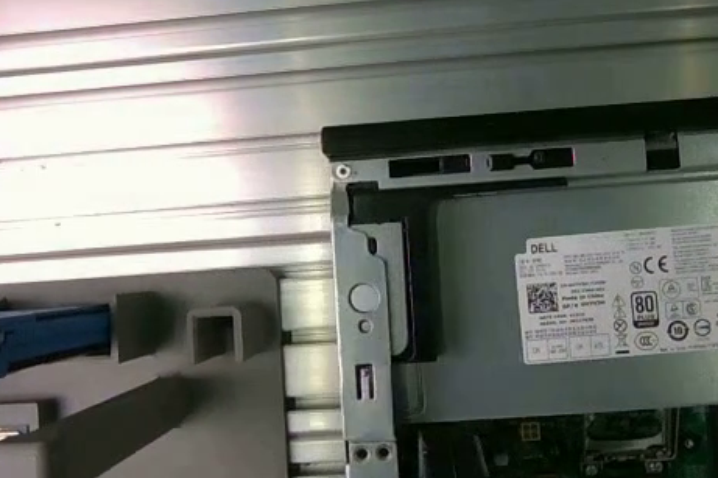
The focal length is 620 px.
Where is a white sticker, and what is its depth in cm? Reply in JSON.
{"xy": [636, 293], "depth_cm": 20.9}
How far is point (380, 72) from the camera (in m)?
0.378
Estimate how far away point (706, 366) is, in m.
0.206
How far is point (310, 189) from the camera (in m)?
0.377
